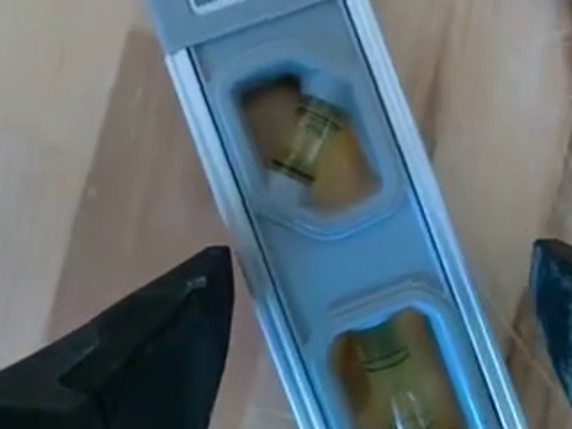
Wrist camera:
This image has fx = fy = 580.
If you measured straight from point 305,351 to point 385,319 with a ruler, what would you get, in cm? About 1.4 cm.
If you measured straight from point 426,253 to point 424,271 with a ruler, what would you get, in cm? About 0.3 cm.
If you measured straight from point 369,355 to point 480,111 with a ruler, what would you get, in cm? About 5.4 cm.
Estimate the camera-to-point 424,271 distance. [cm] Close to 9.6 cm.
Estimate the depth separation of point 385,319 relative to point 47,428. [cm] Just about 4.6 cm.
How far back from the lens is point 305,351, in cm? Depth: 9.6 cm.
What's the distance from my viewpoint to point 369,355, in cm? Roughly 10.1 cm.
